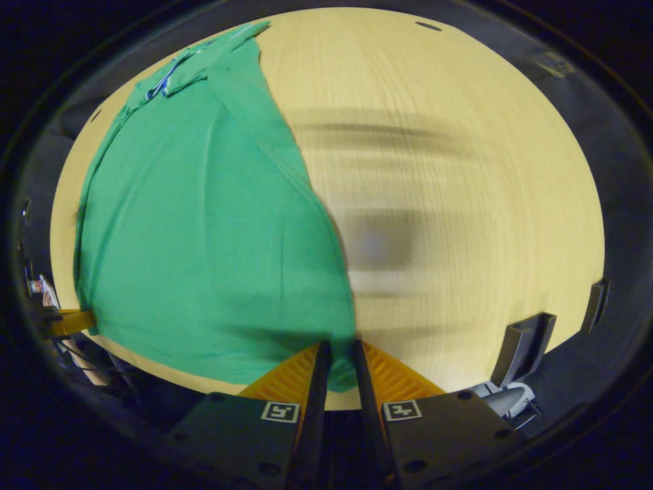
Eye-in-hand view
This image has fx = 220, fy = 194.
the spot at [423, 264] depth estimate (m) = 0.127
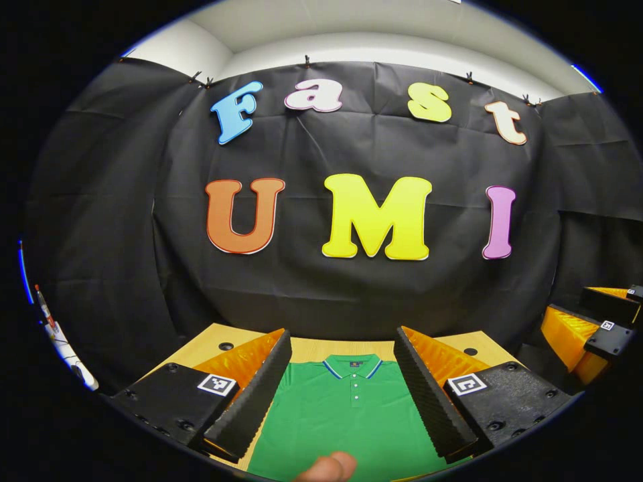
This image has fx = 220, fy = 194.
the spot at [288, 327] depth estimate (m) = 0.689
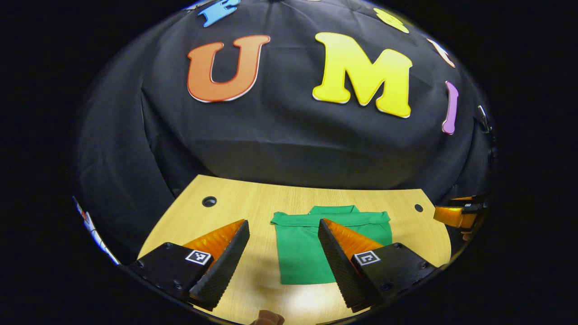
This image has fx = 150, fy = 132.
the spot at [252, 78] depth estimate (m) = 0.351
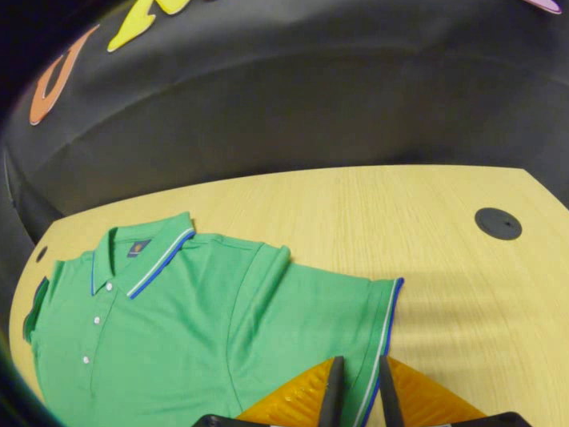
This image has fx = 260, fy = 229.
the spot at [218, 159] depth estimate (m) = 0.389
